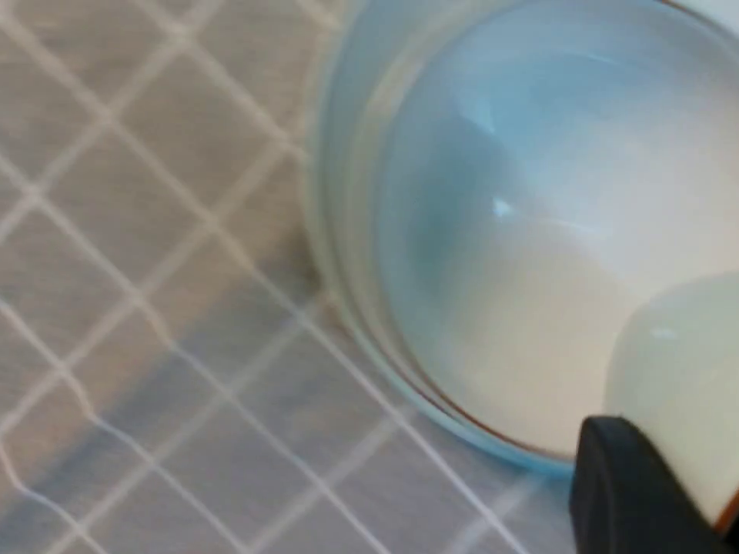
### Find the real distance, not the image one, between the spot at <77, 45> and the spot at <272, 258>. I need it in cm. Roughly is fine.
10 centimeters

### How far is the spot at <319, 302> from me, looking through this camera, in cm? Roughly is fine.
24 centimeters

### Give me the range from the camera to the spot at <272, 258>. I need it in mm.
244 millimeters

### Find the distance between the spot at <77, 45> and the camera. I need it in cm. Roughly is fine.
24 centimeters

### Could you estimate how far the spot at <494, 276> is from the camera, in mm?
232 millimeters

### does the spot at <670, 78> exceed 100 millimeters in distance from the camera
yes

